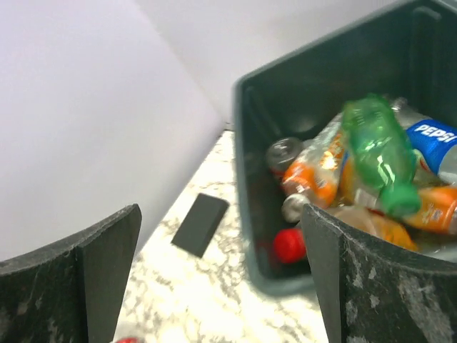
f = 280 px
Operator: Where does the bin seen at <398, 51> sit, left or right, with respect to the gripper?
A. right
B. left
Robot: A
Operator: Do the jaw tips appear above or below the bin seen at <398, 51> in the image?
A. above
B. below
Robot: B
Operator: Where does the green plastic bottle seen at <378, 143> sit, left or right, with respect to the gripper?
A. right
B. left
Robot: A
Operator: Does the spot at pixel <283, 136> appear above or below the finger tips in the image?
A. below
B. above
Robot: B
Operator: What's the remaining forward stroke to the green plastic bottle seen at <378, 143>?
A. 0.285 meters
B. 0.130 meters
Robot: B
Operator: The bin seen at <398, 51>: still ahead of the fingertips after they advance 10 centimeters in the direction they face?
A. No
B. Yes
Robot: B
